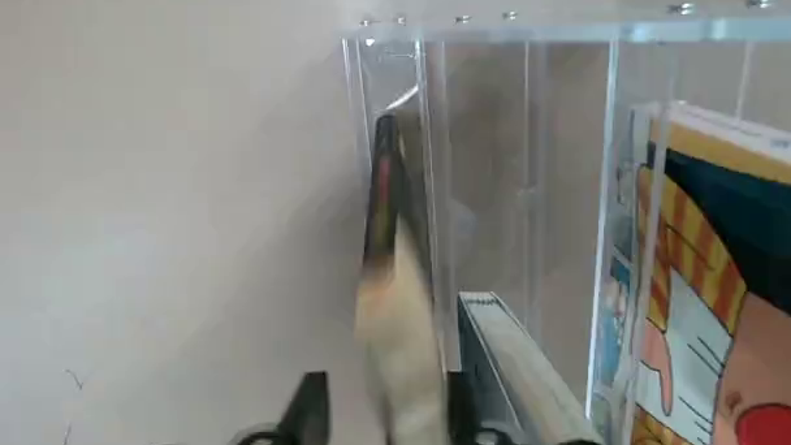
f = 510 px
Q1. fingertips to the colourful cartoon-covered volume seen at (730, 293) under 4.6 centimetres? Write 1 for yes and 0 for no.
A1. 0

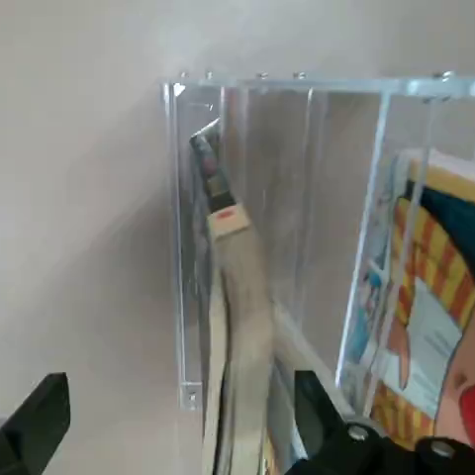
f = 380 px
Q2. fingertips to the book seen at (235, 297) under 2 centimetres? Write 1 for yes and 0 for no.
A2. 0

